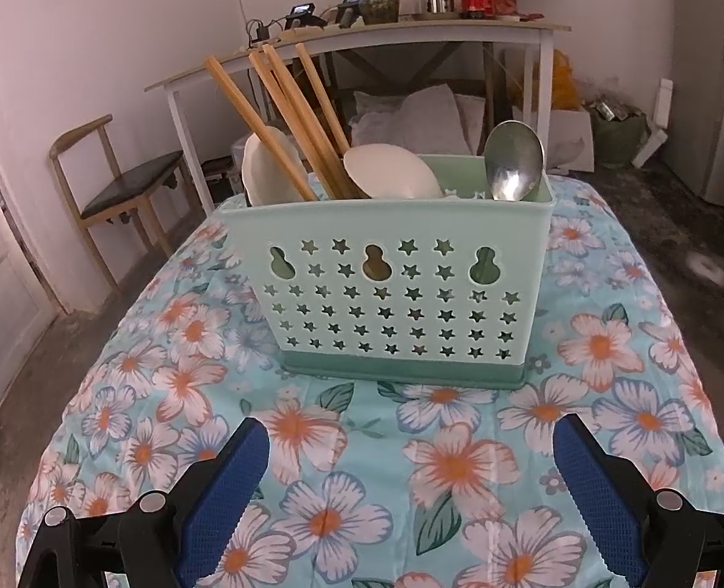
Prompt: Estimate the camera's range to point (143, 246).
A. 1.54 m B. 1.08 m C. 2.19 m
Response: A

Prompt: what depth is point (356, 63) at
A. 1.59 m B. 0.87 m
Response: A

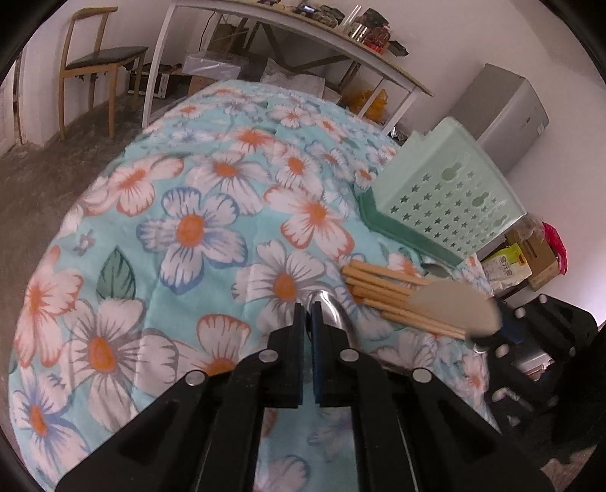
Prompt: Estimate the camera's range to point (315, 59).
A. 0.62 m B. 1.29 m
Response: B

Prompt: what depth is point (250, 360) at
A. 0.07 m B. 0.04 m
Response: A

